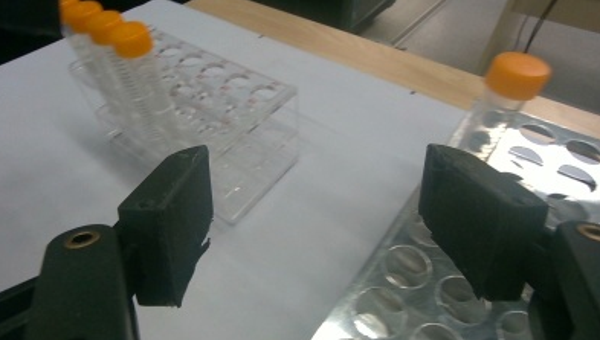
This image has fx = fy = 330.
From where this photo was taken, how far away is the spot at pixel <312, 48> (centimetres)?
43.1 centimetres
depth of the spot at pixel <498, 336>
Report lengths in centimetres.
12.0 centimetres
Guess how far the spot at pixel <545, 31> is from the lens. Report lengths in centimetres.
185.6 centimetres
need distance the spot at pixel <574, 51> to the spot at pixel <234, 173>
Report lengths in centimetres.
215.7 centimetres
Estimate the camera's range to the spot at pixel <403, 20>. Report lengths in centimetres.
194.7 centimetres
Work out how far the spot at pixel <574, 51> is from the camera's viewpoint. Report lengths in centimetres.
171.8 centimetres
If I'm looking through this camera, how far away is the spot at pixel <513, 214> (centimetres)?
7.0 centimetres
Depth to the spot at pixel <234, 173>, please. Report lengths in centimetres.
24.3 centimetres
